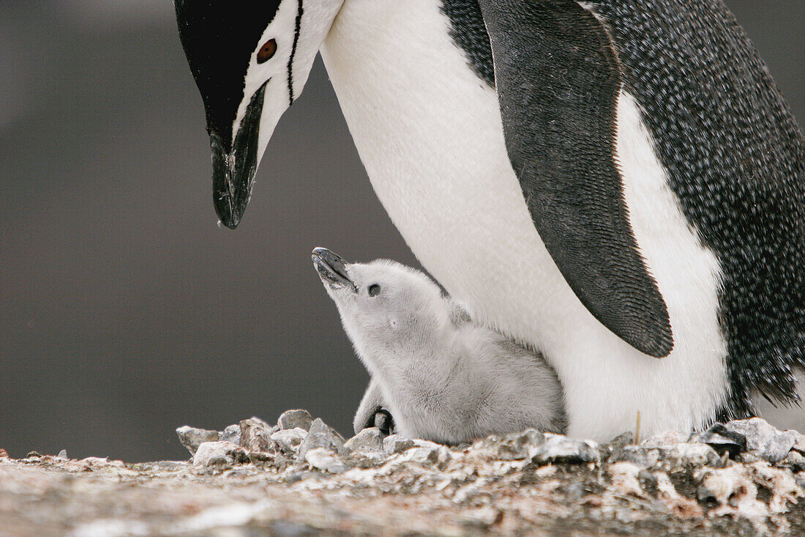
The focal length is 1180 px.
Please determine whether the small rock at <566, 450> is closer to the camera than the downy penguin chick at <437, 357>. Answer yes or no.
yes
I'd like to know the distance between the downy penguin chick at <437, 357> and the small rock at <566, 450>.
4.7 in
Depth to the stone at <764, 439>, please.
21.4 in
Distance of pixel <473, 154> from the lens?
23.1 in
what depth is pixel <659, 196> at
22.6 in
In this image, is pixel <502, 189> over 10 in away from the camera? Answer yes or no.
yes
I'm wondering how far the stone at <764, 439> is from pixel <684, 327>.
2.6 in
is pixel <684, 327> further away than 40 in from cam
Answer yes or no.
no
